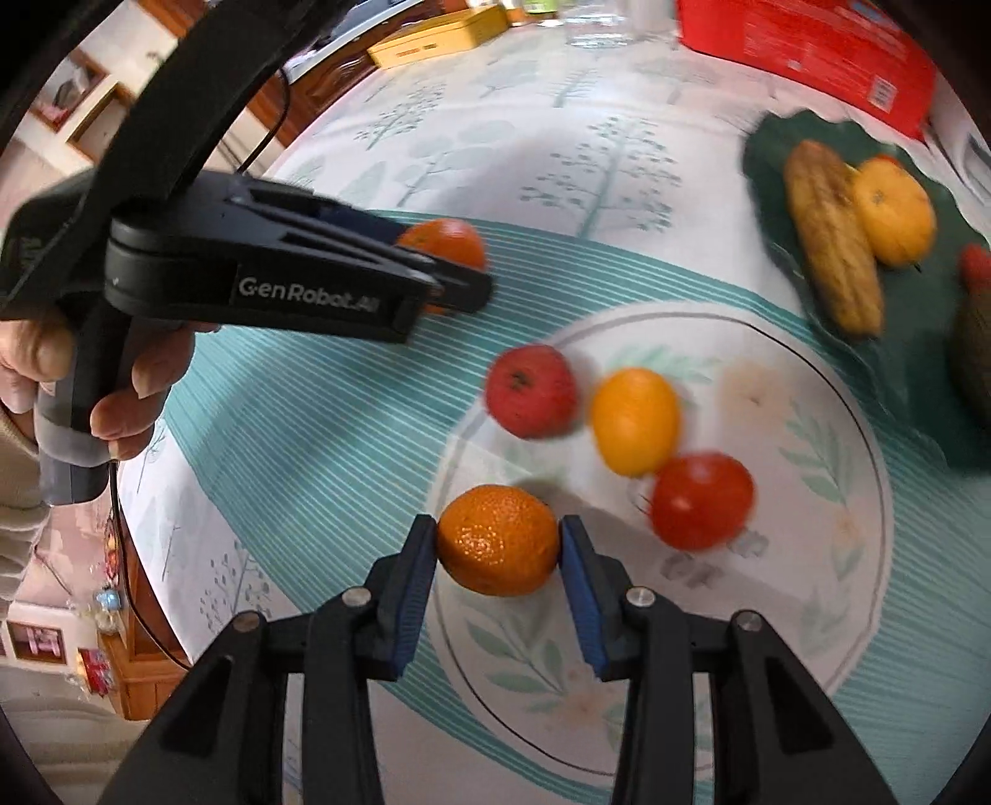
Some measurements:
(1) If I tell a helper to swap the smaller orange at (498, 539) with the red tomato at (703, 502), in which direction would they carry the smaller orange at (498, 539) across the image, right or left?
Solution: right
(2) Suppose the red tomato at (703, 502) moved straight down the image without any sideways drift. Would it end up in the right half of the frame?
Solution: yes
